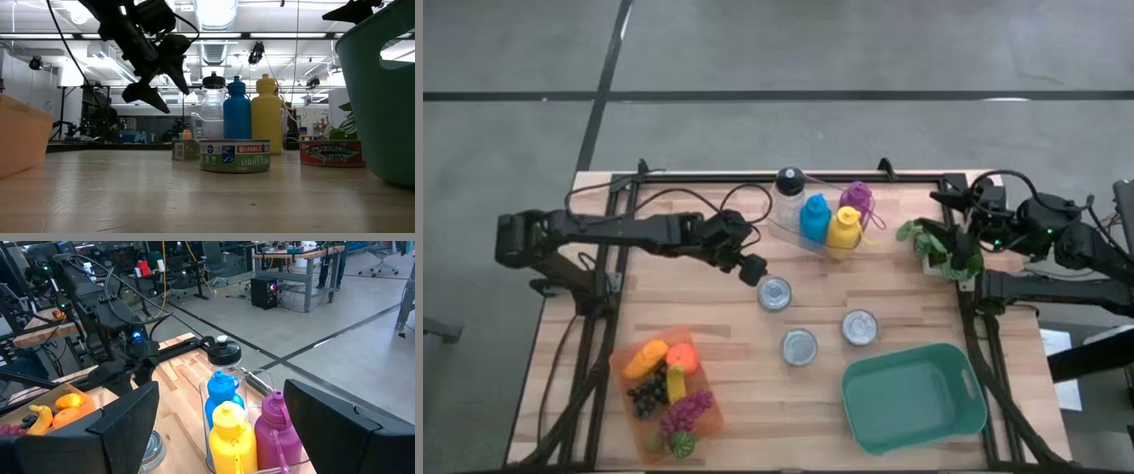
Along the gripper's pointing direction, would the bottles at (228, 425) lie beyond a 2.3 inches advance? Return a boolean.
True
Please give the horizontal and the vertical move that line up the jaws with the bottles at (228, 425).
0.8 inches right / 5.2 inches down
